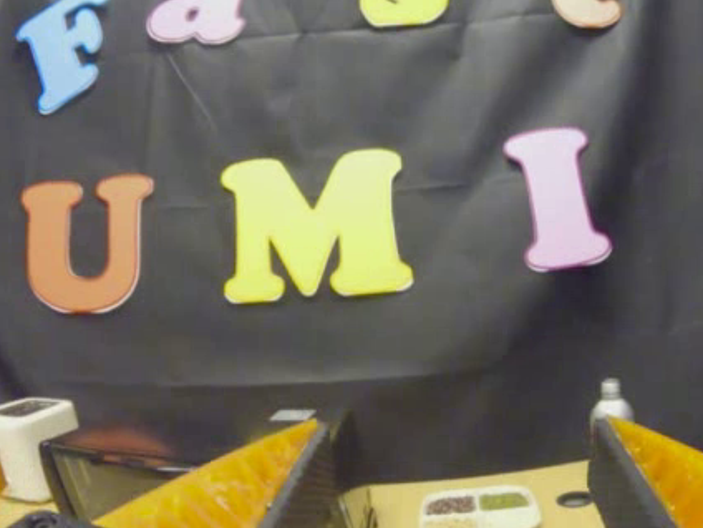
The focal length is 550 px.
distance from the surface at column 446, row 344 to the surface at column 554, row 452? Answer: 12.6 inches
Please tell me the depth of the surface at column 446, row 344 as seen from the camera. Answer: 37.4 inches
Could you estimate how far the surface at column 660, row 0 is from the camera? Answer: 37.6 inches
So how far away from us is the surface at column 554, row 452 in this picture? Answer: 35.9 inches
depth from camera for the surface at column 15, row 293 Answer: 40.3 inches
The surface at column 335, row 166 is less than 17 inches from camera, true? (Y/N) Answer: N
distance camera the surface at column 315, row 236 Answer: 39.3 inches
